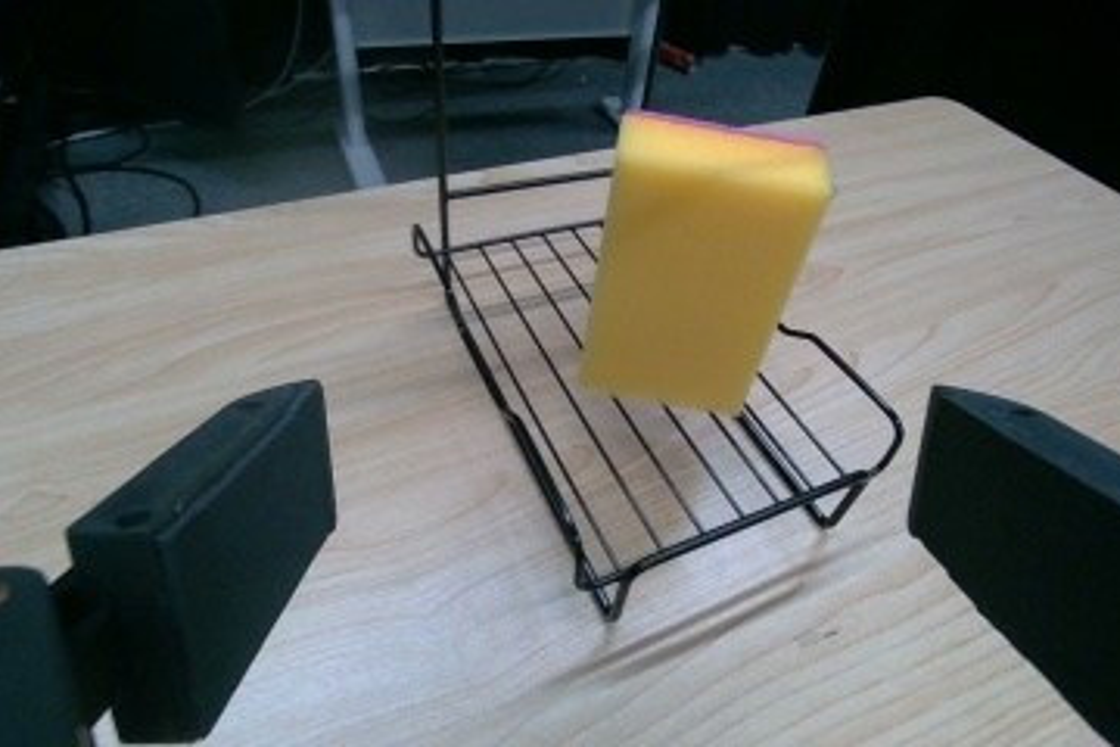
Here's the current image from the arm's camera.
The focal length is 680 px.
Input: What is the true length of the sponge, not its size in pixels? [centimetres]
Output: 10.9
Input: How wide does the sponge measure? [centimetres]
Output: 6.8
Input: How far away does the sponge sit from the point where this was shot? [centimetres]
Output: 22.9
